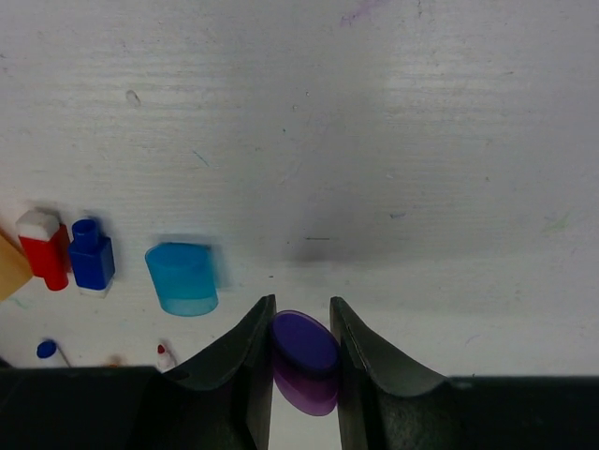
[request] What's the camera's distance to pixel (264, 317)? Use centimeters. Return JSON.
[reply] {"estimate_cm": 12}
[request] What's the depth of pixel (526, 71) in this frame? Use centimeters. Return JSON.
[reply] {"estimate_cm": 10}
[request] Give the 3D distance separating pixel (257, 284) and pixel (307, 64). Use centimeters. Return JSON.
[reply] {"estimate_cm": 10}
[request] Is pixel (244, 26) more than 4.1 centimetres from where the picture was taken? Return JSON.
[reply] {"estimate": true}
